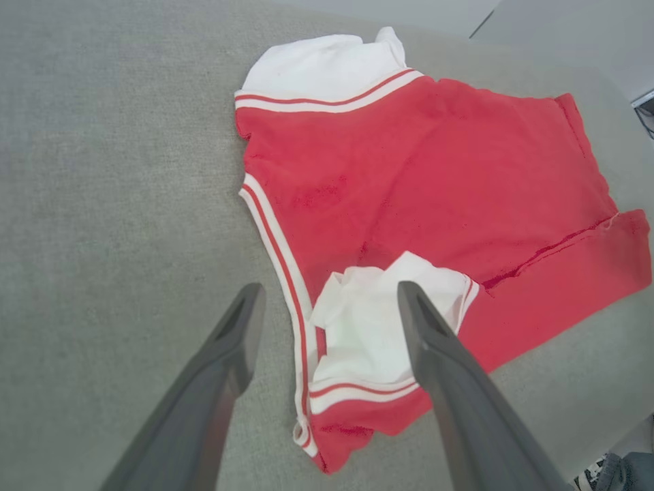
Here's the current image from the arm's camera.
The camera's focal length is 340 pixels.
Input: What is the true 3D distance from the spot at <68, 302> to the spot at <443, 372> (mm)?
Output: 200 mm
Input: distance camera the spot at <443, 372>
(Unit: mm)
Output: 70 mm
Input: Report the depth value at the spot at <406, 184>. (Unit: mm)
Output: 271 mm
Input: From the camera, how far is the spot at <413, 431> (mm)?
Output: 234 mm
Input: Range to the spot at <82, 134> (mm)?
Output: 209 mm
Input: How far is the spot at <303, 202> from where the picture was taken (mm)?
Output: 232 mm
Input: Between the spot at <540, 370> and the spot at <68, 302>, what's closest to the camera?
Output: the spot at <68, 302>
